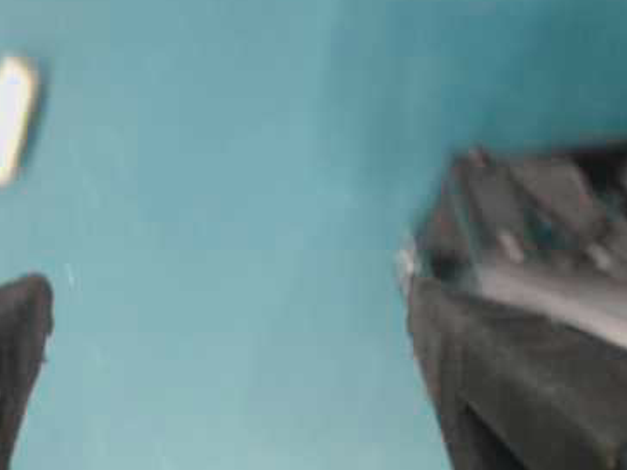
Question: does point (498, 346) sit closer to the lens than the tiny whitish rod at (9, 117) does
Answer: Yep.

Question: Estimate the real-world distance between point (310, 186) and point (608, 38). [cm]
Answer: 8.8

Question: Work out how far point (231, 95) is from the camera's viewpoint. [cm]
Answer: 28.4

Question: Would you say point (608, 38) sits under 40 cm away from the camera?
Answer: Yep.

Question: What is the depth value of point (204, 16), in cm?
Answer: 28.0

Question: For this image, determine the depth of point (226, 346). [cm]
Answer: 29.4

